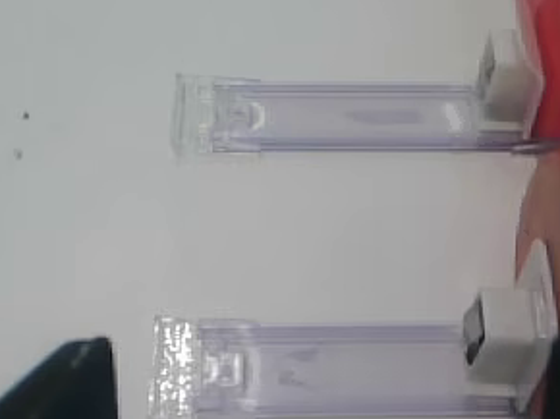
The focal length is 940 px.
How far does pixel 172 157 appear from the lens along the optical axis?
385mm

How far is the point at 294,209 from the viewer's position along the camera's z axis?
371 mm

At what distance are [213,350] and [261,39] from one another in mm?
150

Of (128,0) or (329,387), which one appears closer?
(329,387)

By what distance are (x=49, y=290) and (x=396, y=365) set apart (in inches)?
5.08

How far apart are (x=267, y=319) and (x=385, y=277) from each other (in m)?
0.047

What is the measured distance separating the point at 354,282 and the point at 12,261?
5.01 inches

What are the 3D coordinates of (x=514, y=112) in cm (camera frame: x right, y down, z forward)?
(9.6, -3.9, 38.1)

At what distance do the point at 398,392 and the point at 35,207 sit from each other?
0.156m

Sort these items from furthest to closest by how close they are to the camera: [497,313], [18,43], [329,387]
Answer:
1. [18,43]
2. [329,387]
3. [497,313]

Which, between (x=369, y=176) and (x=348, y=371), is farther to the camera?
(x=369, y=176)

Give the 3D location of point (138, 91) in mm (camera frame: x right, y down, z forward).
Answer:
(-60, -50, 404)

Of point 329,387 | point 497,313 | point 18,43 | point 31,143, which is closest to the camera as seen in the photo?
point 497,313

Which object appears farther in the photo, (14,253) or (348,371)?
(14,253)

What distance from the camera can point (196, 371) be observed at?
335 millimetres

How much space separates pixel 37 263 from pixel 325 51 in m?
0.153

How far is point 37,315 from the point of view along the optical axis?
1.141ft

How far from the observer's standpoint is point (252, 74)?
40.9 cm

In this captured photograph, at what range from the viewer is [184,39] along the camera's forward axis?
42.1 cm

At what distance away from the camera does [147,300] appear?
0.351 meters

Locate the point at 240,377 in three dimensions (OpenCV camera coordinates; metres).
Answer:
(-0.014, 0.058, 0.333)

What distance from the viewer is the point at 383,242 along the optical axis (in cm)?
36.3

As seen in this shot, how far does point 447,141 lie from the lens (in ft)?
1.276
